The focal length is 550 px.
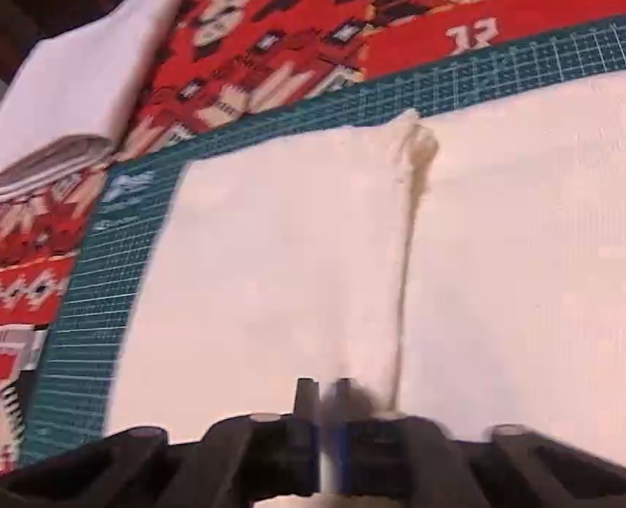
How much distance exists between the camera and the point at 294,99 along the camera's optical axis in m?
0.307

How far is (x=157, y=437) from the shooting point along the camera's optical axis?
8.2 cm

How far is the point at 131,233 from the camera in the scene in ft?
1.065

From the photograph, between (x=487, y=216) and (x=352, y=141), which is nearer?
(x=487, y=216)

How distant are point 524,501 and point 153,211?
29.3 centimetres

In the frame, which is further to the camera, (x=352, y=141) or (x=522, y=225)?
(x=352, y=141)

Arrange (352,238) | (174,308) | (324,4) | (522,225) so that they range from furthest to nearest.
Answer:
(324,4) > (174,308) > (352,238) > (522,225)

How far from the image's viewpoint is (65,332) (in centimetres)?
31.5

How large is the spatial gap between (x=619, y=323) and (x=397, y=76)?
6.91 inches

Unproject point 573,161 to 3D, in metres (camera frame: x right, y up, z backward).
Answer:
(0.089, 0.032, -0.171)

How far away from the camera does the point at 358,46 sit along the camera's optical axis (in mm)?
301

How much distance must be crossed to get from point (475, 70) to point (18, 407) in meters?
0.334

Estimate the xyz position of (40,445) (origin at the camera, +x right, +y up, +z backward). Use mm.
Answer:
(-160, -112, -278)

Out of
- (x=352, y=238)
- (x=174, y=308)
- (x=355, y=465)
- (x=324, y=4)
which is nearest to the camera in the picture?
(x=355, y=465)

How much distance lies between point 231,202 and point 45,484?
182 millimetres

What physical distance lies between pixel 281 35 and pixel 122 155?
14.8 centimetres

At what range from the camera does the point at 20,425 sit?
0.299 meters

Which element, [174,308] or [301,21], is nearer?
[174,308]

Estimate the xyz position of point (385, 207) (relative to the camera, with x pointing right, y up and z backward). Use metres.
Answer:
(0.026, 0.017, -0.195)

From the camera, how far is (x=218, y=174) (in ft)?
0.838

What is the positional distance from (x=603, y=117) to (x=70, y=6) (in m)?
2.572

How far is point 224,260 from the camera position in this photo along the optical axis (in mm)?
225

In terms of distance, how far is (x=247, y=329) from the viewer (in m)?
0.202
